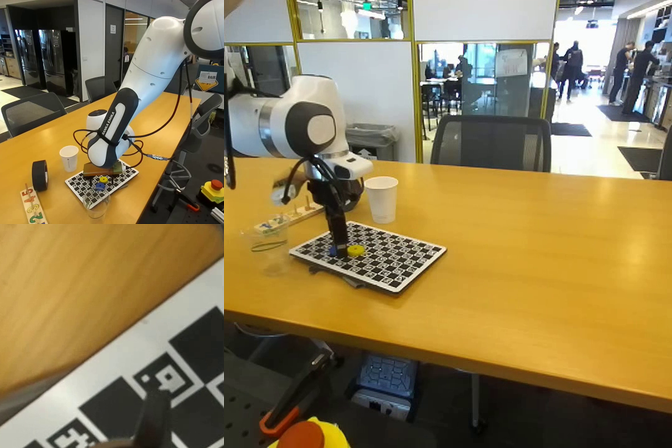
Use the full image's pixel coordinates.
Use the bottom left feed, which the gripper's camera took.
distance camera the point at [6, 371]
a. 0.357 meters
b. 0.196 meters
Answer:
b
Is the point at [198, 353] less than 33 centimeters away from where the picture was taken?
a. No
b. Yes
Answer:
b
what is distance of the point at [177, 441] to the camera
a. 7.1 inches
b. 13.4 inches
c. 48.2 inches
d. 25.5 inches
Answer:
a
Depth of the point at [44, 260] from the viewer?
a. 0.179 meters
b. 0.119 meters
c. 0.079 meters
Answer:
a
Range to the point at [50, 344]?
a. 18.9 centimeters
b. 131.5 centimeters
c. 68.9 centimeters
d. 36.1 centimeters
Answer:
a
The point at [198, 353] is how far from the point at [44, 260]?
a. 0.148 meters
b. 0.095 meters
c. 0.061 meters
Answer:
c
